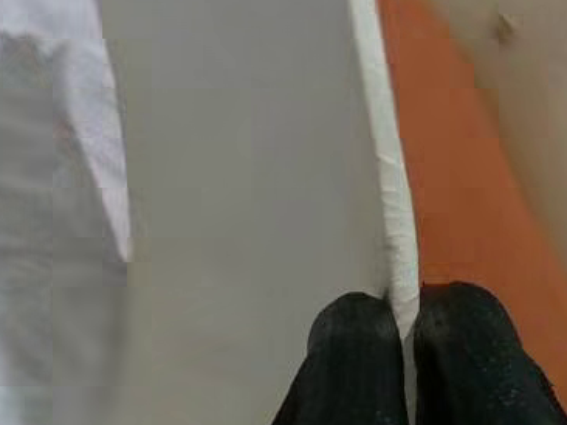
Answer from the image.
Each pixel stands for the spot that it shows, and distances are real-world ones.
- Euclidean the spot at pixel (104, 318)–the spot at pixel (564, 92): 33 cm
- nearer to lens (the spot at pixel (467, 247) / the spot at pixel (378, 298)): the spot at pixel (378, 298)
- farthest of the spot at pixel (564, 92) and the spot at pixel (64, 146): the spot at pixel (564, 92)
- more distant of the spot at pixel (377, 146) / the spot at pixel (47, 221): the spot at pixel (47, 221)
- the spot at pixel (104, 318) camera range: 27 cm
- true distance the spot at pixel (467, 247) to the spot at pixel (47, 221): 18 cm
- straight-line distance the spot at pixel (377, 146) to the spot at pixel (378, 298): 2 cm
